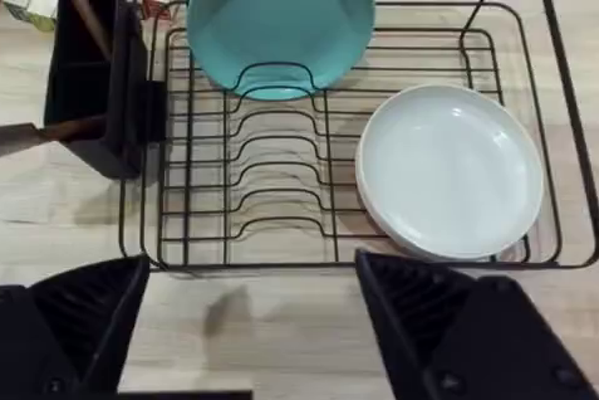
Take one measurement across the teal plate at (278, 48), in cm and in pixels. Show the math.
Real size: about 17.0 cm
Edges: (192, 50), (363, 50)
Size in the image = 363 - 192 = 171 px
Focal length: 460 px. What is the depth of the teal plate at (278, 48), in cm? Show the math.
Depth = focal length * real size / size in the image = 460 * 17.0 / 171 = 45.7 cm
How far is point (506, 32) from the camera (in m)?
0.543
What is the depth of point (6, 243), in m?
0.467
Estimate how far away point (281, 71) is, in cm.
48.9
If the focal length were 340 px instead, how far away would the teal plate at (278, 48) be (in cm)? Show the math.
Depth = focal length * real size / size in the image = 340 * 17.0 / 171 = 33.8 cm
